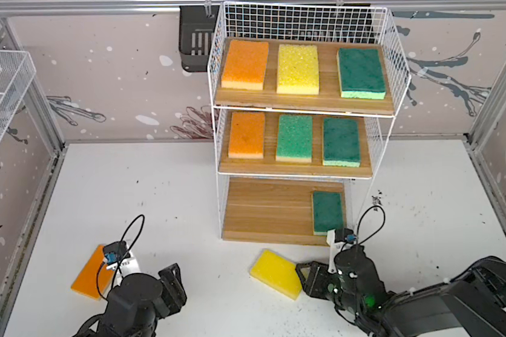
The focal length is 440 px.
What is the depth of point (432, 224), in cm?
106.1
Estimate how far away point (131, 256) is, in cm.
70.3
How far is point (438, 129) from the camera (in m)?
1.26
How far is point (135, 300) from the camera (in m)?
0.57
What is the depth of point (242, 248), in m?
1.01
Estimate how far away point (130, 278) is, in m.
0.61
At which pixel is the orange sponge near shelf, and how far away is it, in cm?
(246, 138), 87.3 cm
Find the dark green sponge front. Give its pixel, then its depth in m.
(341, 136), 0.861 m
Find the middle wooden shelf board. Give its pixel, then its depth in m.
(269, 164), 0.858 m
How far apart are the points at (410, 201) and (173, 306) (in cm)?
67.3
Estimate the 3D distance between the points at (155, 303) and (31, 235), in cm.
65.9
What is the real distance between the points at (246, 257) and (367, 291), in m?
0.33
